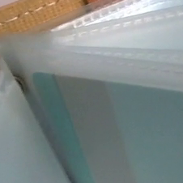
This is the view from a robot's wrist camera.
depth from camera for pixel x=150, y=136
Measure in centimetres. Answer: approx. 6.7cm
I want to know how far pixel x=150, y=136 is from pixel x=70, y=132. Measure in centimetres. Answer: approx. 1.9cm
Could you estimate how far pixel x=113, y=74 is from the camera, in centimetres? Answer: approx. 6.4cm
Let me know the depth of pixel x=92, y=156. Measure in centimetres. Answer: approx. 7.9cm
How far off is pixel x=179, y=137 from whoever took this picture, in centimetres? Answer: approx. 6.4cm
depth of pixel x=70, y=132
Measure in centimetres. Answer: approx. 7.8cm
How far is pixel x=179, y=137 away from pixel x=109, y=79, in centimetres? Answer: approx. 1.7cm
